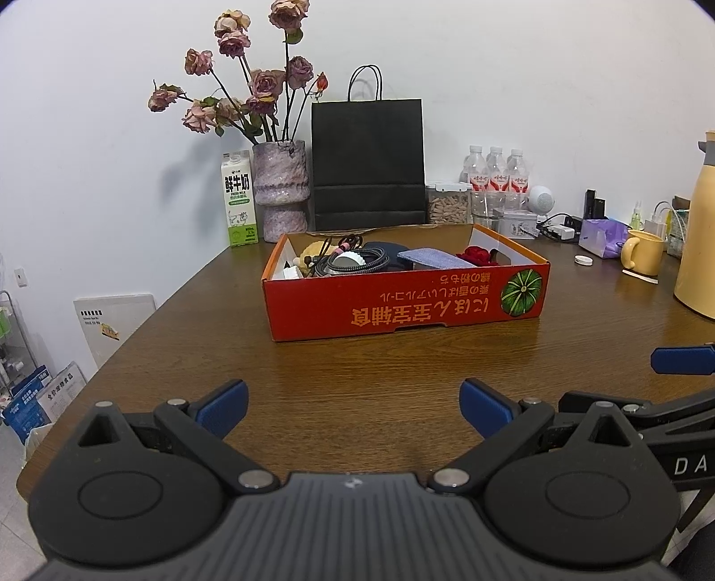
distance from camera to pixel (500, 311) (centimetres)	36.5
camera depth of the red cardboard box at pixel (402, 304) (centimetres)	34.7
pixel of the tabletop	(358, 367)
